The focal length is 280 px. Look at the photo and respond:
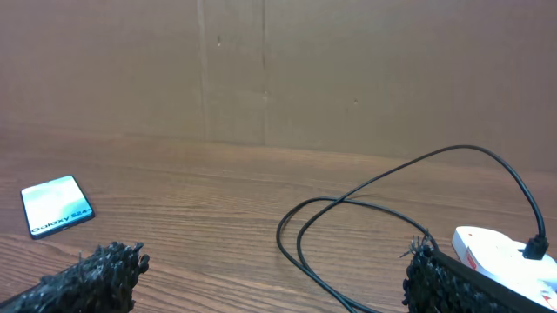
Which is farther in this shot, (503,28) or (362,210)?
(503,28)

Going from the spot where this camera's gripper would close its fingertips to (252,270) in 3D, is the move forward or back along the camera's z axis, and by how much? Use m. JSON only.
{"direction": "forward", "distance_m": 0.235}

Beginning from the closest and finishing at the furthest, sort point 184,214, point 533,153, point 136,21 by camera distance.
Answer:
point 184,214 < point 533,153 < point 136,21

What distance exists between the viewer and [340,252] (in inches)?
14.00

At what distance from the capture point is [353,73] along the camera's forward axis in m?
0.56

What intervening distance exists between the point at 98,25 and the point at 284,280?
69.3 centimetres

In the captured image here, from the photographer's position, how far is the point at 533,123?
52.6 cm

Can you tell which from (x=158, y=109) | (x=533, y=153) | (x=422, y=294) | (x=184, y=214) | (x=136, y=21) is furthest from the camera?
(x=158, y=109)

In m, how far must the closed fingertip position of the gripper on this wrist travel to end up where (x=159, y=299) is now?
0.26

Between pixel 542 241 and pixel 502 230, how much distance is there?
0.499 ft

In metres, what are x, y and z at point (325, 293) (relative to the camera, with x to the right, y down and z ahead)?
(0.054, 0.148, 0.301)

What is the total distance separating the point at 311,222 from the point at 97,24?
0.66 metres

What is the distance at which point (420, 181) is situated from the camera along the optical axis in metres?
0.52

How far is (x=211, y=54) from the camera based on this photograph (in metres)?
0.61

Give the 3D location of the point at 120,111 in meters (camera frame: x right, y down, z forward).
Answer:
(-0.401, -0.113, 0.724)

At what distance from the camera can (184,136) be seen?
0.71 meters

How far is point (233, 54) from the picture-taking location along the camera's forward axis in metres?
0.60

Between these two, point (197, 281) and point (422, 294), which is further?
point (197, 281)

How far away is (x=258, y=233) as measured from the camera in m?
0.39

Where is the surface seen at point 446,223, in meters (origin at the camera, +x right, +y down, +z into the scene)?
(0.247, 0.099, 0.407)

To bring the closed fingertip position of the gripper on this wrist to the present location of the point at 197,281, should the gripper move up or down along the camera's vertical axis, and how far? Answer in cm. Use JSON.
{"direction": "down", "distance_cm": 10.7}

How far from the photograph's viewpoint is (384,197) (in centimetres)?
46.6

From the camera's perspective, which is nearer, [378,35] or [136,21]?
[378,35]

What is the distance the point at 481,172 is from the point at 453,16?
11.69 inches

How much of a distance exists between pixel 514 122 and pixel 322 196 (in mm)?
404

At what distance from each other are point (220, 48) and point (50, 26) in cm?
44.1

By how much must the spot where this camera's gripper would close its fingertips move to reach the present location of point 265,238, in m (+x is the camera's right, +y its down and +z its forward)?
(-0.013, 0.077, 0.284)
